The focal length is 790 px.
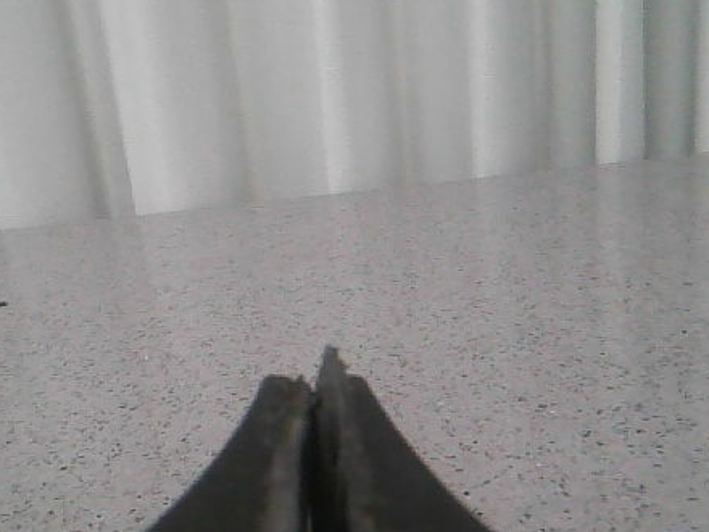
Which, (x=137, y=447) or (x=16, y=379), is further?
(x=16, y=379)

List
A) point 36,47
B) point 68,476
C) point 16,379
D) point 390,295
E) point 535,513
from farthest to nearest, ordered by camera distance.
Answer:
point 36,47, point 390,295, point 16,379, point 68,476, point 535,513

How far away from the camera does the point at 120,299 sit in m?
0.504

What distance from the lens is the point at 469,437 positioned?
12.25 inches

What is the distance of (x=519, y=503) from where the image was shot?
27.0 cm

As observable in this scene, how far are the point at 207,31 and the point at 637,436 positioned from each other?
20.08 inches

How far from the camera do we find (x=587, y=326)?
1.296ft

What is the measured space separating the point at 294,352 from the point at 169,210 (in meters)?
0.354

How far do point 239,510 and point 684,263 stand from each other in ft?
1.423

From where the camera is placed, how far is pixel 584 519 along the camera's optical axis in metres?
0.260

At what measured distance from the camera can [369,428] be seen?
102 mm

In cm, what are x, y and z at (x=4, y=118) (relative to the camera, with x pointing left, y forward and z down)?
(30.6, 67.8, -12.9)

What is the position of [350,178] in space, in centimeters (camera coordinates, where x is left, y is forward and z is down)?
(0.4, 70.5, -7.9)

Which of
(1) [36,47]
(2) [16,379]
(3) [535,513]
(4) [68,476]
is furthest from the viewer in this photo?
(1) [36,47]

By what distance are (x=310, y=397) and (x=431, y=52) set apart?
60.7 centimetres

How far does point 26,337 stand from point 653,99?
0.553 meters

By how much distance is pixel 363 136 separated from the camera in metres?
0.697

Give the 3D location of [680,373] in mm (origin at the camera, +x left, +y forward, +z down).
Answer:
(-137, 343, 45)

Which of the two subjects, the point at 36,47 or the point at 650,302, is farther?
the point at 36,47

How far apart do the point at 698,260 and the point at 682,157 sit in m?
0.272

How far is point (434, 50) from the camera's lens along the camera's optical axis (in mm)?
683

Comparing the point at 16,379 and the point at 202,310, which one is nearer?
the point at 16,379

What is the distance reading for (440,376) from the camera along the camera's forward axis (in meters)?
0.361
